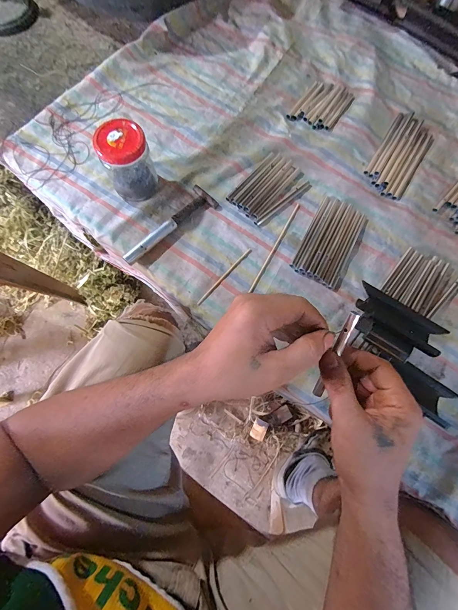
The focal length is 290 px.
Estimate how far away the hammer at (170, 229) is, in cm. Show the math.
Opposite edges: (129, 265), (205, 191)
Actual span across the line of sight ≈ 15.4 cm
Apparent span = √((205 - 129)² + (265 - 191)²) = 106 px
Distance = focal length · actual span / apparent span = 290 · 15.4 / 106 = 42.1 cm
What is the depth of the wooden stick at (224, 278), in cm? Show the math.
Opposite edges: (250, 249), (196, 305)
Actual span across the line of sight ≈ 11.2 cm
Apparent span = √((250 - 196)² + (305 - 249)²) = 78 px
Distance = focal length · actual span / apparent span = 290 · 11.2 / 78 = 41.6 cm
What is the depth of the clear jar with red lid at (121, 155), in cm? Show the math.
Opposite edges: (108, 120), (148, 199)
Actual span across the line of sight ≈ 12.6 cm
Apparent span = √((148 - 108)² + (199 - 120)²) = 89 px
Distance = focal length · actual span / apparent span = 290 · 12.6 / 89 = 41.1 cm
